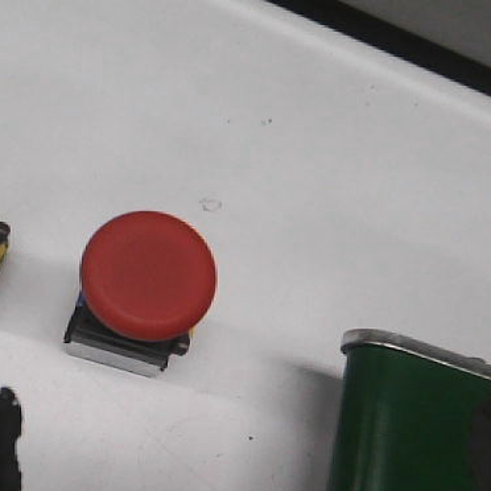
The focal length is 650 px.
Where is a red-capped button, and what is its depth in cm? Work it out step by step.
Location: (147, 264)
Endpoints: (81, 275), (215, 275)
Span in the image = 215 - 81 = 134 px
True span ≈ 3.8 cm
Distance from the camera = focal length * true span / span in the image = 650 * 3.8 / 134 = 18.4 cm
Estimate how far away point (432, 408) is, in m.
0.201
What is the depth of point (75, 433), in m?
0.235
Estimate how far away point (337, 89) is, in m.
0.316
